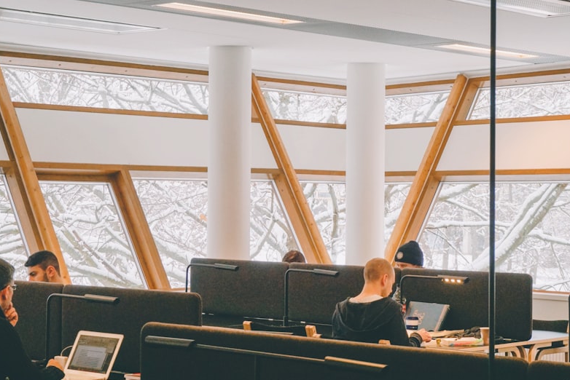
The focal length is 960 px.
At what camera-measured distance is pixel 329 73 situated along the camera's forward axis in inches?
415

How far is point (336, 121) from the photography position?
1124cm

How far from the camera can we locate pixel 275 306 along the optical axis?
693 cm

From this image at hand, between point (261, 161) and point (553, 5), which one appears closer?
point (553, 5)

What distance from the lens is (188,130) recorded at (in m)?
9.91

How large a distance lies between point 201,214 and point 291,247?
1.14m

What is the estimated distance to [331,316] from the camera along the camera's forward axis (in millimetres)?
6601

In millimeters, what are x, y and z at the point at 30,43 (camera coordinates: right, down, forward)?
(-2340, -1350, 8838)

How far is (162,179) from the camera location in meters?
9.95

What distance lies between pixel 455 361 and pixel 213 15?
5.24 meters

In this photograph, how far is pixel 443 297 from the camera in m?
6.47

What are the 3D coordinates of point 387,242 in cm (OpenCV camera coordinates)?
(116, 60, 1086)

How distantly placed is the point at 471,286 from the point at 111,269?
4.52 m

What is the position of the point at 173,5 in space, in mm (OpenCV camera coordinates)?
(-824, -1361, 7057)

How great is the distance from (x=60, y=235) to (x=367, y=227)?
3031mm

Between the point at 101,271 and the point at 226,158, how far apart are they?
6.38 feet

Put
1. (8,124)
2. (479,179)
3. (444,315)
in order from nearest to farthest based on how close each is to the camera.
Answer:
(444,315), (8,124), (479,179)

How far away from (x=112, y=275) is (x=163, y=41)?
252cm

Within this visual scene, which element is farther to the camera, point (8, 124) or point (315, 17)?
point (8, 124)

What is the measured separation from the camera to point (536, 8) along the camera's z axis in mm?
6857

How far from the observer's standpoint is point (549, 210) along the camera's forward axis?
33.0ft

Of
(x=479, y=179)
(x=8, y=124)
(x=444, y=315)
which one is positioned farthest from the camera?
(x=479, y=179)

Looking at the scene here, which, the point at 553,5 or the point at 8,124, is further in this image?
the point at 8,124
